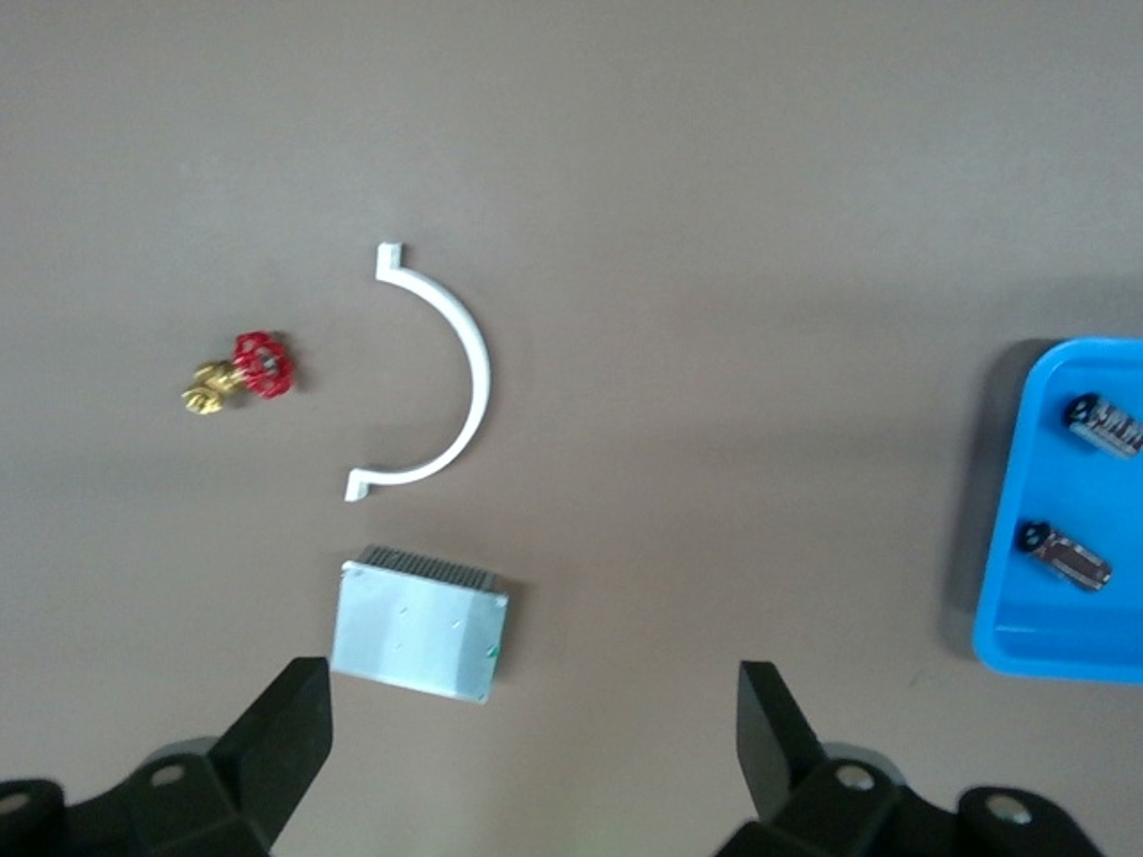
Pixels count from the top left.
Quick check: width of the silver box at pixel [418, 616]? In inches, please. 5.1in
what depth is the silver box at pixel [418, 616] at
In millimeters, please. 543mm
